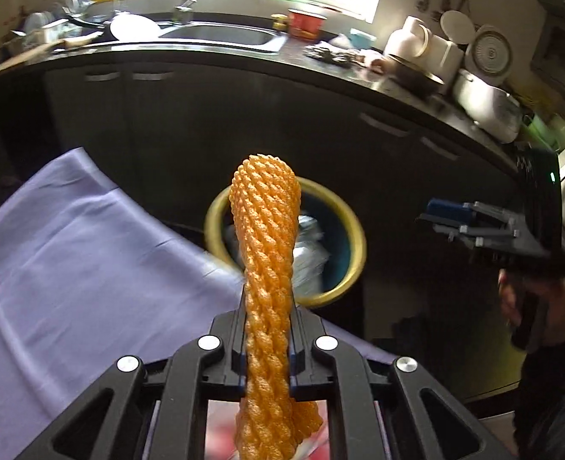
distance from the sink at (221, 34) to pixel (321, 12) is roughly 0.404 m
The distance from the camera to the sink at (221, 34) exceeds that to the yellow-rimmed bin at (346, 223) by 0.330 m.
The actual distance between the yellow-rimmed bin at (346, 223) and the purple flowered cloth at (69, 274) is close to 0.397 m.
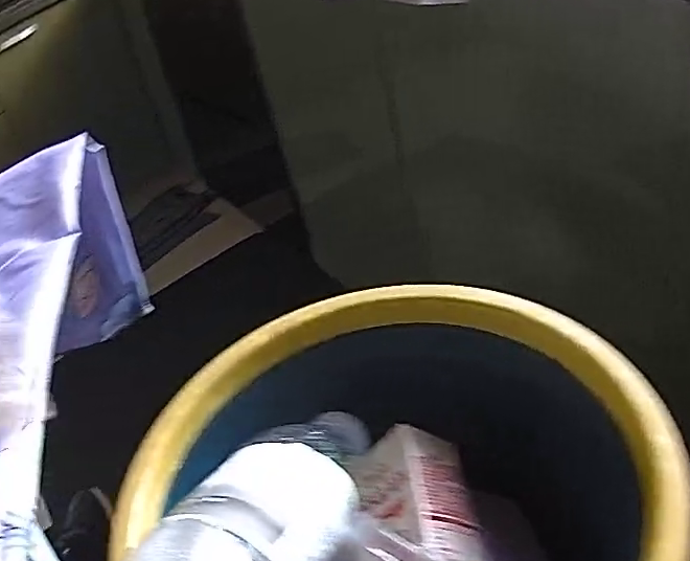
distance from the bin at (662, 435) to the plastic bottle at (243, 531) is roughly 0.159 m
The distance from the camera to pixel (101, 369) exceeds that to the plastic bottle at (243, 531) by 1.216 m.
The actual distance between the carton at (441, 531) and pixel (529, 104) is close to 0.442 m.
